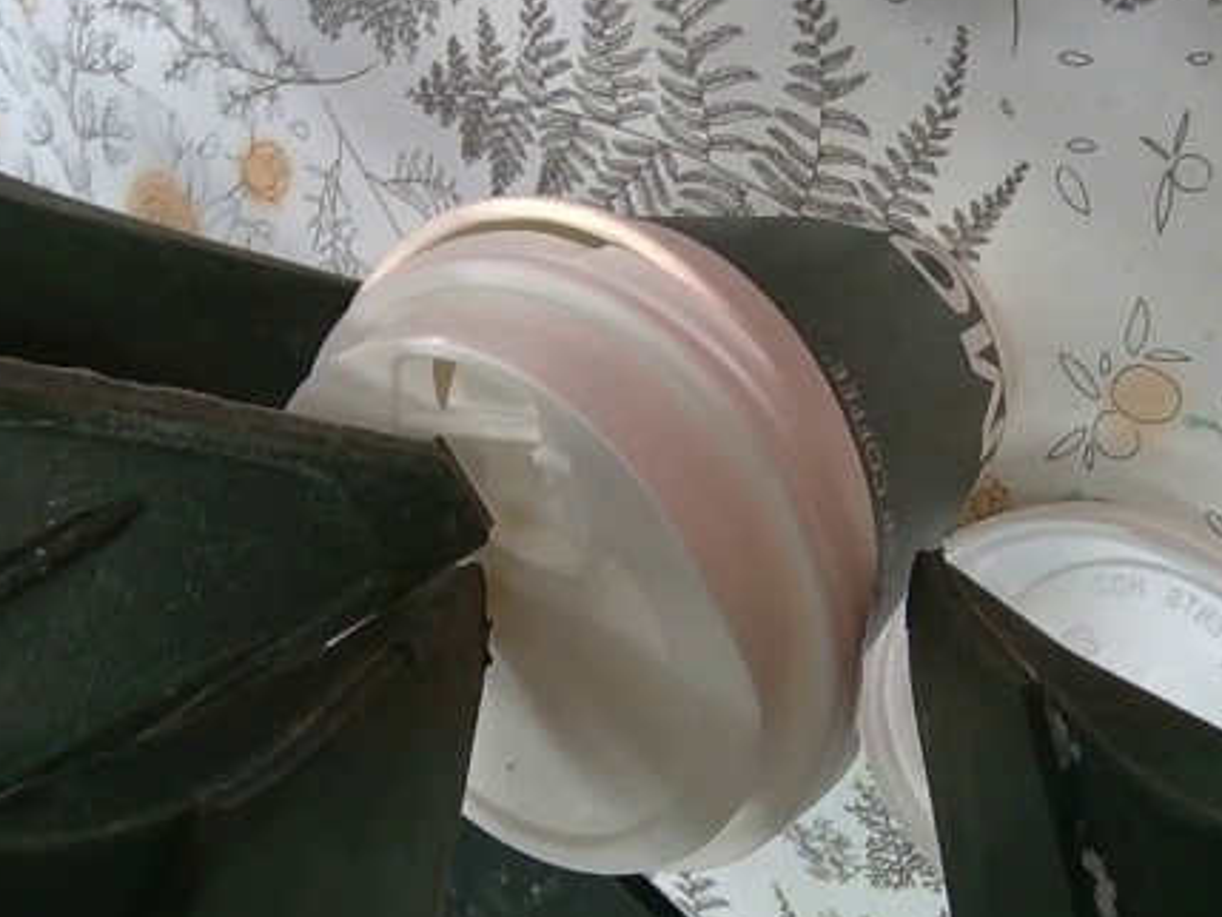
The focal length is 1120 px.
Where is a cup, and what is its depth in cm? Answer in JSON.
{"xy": [716, 425], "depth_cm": 12.9}
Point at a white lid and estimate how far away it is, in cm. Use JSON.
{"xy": [1146, 596], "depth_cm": 21.2}
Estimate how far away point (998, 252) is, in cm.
22.0
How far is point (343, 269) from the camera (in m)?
0.32
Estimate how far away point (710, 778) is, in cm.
13.5
